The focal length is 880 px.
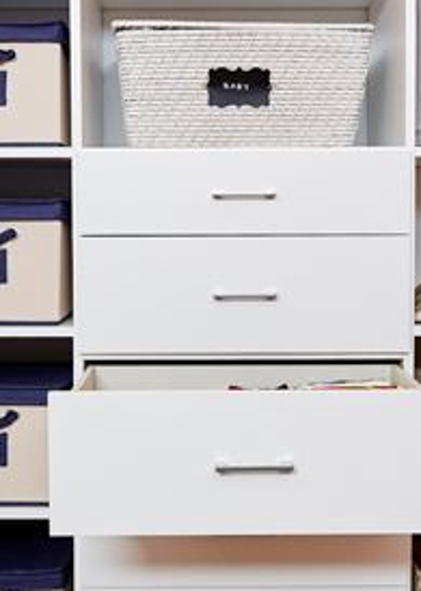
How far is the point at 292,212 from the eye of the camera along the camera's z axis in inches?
63.8

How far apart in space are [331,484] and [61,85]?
867 mm

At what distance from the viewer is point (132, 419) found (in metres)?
1.41

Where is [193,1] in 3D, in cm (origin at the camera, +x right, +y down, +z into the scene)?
(-4, -64, 185)

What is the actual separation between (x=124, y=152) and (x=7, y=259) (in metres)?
0.31

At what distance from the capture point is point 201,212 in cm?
162

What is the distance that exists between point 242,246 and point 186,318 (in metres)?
0.17

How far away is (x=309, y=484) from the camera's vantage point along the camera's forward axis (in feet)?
4.71

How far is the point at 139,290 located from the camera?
1642 mm

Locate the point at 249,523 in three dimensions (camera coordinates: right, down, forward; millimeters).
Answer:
(63, 361, 1453)

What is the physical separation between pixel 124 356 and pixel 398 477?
55 centimetres

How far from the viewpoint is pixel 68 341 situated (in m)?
2.09

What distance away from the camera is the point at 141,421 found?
4.62 feet

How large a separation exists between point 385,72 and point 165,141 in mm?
507

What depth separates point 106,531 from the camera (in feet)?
4.67

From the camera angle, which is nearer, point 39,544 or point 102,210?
point 102,210

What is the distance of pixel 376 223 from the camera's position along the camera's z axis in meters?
1.62

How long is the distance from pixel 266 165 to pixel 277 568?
29.9 inches

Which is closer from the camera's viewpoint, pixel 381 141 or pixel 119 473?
pixel 119 473

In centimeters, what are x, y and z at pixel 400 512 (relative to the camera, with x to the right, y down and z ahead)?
(30, 34, 143)
